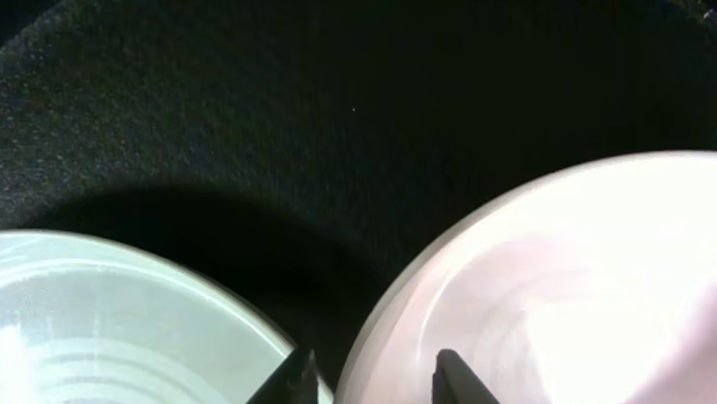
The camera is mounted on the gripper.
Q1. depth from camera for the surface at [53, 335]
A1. 0.14 m

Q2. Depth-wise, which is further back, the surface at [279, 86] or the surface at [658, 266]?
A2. The surface at [279, 86]

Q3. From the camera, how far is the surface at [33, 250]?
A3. 0.13 m

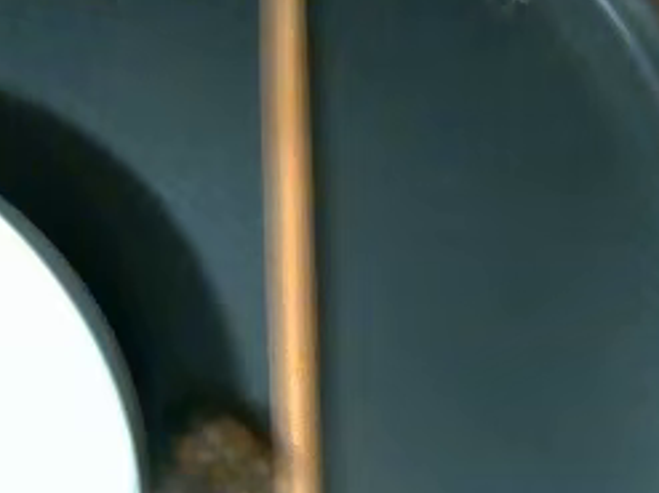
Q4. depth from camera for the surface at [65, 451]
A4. 0.27 m

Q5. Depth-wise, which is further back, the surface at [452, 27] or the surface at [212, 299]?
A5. The surface at [212, 299]

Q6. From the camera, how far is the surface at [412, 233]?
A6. 0.22 m

